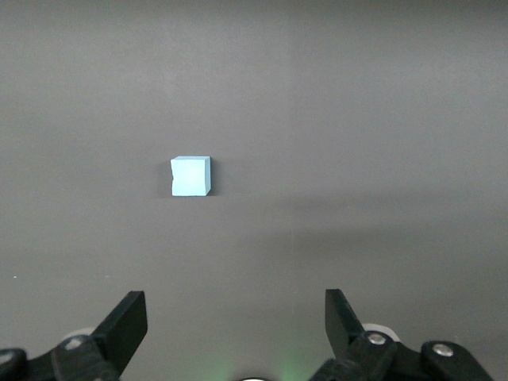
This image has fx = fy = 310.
> How big a vertical shift, in the tool frame, aims the gripper at the blue block?
up: 0.071 m
> Left or right of the gripper: the blue block?
left
> Does the TCP fall short of the blue block after 0.6 m along its heading? Write 1 for yes and 0 for no.
0
